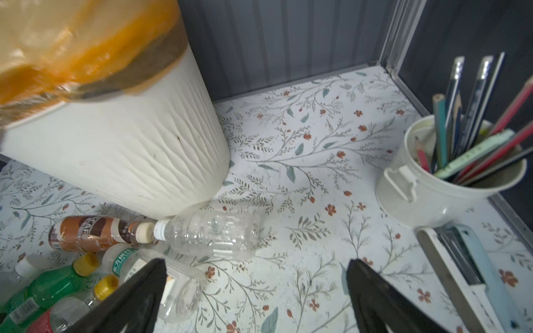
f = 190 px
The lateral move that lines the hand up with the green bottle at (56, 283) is 12in to the left.
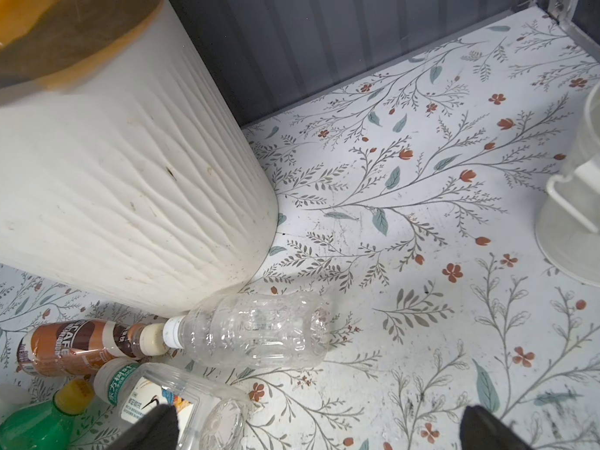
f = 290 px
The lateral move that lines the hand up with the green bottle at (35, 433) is 11in to the left.
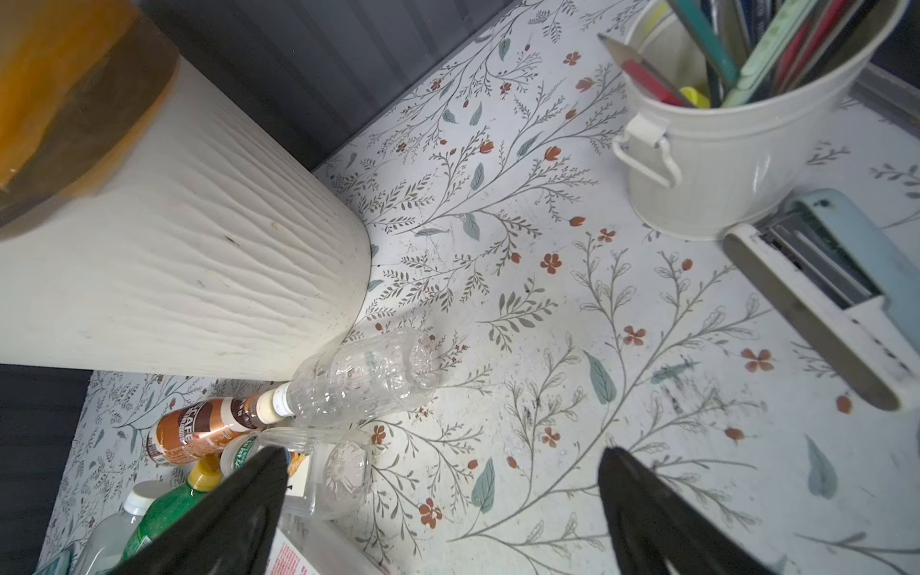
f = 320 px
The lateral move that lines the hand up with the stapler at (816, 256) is 8in to the right.
